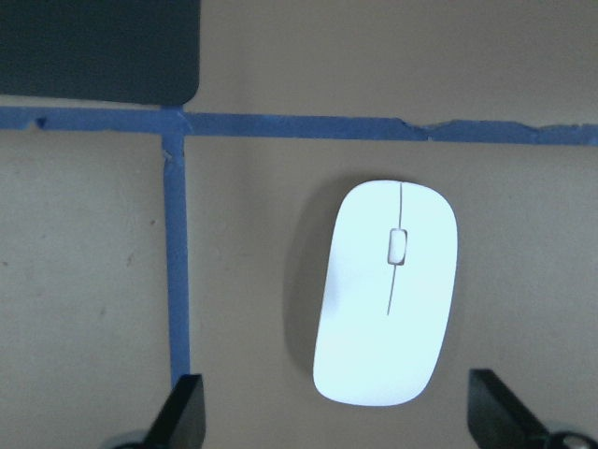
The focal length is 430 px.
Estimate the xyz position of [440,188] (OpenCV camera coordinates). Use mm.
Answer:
(63, -15, 201)

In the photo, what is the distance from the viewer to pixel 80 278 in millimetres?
206

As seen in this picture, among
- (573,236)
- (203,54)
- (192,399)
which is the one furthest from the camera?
(573,236)

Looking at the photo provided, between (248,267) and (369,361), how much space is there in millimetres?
74

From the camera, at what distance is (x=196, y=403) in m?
0.136

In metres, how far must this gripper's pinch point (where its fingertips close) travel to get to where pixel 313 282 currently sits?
0.059

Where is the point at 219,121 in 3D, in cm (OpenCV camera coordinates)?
(-3.8, -4.4, 19.1)

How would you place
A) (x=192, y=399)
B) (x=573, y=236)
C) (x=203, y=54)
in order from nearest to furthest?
(x=192, y=399) < (x=203, y=54) < (x=573, y=236)

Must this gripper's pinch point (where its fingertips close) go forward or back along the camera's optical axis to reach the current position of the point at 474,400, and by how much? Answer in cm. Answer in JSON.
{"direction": "back", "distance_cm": 1.8}

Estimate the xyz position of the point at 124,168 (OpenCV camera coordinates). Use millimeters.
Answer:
(-81, -24, 195)

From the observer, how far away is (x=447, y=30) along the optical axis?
0.185 metres

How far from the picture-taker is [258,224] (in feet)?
0.664

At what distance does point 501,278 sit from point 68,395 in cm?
22.6

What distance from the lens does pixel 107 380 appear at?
0.719 ft

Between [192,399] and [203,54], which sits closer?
[192,399]

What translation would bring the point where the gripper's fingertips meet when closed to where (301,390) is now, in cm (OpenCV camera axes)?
(-1.3, 2.8, 6.4)

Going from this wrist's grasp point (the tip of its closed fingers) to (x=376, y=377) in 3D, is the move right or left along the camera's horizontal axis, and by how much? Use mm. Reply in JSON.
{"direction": "right", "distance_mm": 24}

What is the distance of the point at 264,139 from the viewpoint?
0.193m

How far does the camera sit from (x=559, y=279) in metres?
0.213

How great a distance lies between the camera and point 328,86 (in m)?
0.189

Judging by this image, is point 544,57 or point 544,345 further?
point 544,345

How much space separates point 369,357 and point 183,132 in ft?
0.446

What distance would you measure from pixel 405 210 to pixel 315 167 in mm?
45

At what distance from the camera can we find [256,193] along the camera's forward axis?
19.9 centimetres

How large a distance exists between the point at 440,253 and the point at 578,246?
2.91 inches

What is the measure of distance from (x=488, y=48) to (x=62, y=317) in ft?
0.767

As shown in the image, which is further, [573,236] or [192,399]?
[573,236]
